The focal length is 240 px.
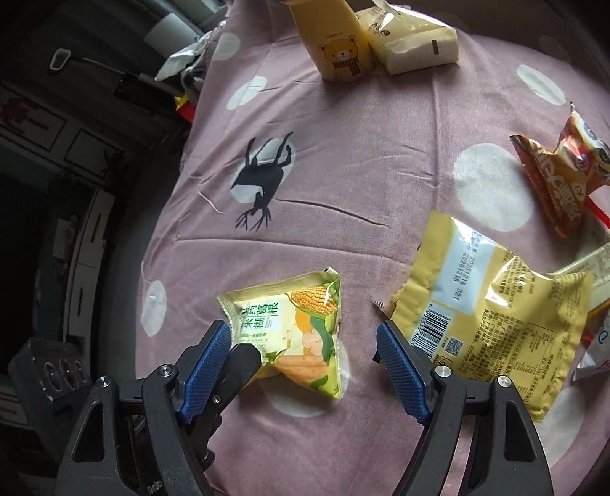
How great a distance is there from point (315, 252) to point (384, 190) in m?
0.066

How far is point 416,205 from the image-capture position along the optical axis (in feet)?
0.460

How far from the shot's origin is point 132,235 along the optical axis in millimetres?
1279

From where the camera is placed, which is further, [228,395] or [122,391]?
[228,395]

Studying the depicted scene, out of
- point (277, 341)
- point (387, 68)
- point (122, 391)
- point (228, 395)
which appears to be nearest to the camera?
point (122, 391)

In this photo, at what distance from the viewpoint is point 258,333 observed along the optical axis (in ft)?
0.459

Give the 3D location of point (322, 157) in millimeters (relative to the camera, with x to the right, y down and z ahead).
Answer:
(16, -86, 182)

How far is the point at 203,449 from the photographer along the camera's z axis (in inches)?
2.55

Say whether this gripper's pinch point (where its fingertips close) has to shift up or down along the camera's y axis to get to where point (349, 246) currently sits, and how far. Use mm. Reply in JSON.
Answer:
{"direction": "up", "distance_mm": 46}

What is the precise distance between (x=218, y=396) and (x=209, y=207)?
18.7 centimetres

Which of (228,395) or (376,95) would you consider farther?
(376,95)

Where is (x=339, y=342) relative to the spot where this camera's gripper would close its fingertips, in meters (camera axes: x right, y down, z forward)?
(0.022, 0.015, 0.013)

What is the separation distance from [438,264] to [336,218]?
0.081 metres

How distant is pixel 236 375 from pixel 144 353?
214 millimetres

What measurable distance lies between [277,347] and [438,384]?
90 mm

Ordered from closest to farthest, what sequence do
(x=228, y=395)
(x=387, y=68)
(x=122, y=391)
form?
1. (x=122, y=391)
2. (x=228, y=395)
3. (x=387, y=68)

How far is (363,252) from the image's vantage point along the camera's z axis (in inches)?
5.90

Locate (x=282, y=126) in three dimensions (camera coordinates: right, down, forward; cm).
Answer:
(-2.1, -13.8, 21.3)

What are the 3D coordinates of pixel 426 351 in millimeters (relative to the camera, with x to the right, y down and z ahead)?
(60, 44, 98)

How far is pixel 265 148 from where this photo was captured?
21.3 centimetres

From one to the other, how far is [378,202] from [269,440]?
19.2 centimetres

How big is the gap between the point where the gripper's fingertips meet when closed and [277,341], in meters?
0.019

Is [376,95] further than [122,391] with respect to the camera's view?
Yes

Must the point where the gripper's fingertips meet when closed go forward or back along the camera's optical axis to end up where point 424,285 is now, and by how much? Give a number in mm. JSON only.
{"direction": "back", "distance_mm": 21}

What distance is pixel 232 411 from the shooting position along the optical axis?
0.157m

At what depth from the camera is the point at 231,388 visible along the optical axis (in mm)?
102

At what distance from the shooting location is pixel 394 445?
10.4cm
